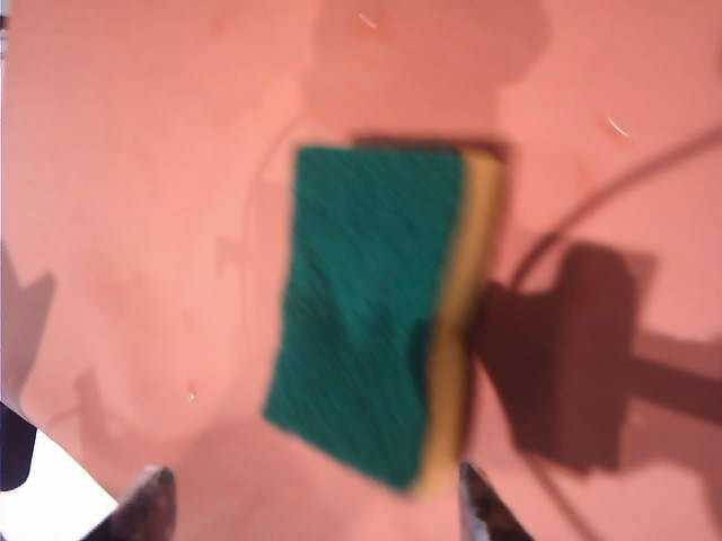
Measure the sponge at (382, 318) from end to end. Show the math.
Real size ≈ 10.6 cm
Edges: (363, 473), (404, 145)
Size in pixels = √((404 − 363)² + (473 − 145)²) = 331 px
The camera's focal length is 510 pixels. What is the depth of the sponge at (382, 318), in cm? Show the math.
Distance = focal length × real size / size in pixels = 510 × 10.6 / 331 = 16.3 cm
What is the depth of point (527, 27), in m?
0.17
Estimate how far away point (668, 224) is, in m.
0.14
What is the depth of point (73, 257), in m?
0.34
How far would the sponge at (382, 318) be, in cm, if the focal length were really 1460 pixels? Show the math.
Distance = focal length × real size / size in pixels = 1460 × 10.6 / 331 = 46.8 cm
